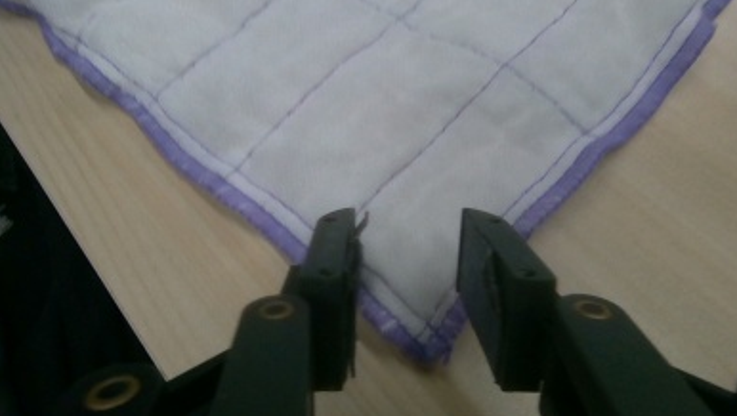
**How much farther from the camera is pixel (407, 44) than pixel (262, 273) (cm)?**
2.8 centimeters.

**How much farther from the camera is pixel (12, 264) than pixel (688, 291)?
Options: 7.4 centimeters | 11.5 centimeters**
11.5 centimeters

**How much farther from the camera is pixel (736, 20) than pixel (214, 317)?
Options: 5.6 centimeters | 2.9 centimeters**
2.9 centimeters

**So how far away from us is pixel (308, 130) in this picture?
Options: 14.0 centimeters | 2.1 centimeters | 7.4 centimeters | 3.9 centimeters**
14.0 centimeters

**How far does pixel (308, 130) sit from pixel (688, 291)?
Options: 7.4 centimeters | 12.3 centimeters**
12.3 centimeters

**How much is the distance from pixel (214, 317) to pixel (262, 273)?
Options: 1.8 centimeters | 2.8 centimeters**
1.8 centimeters

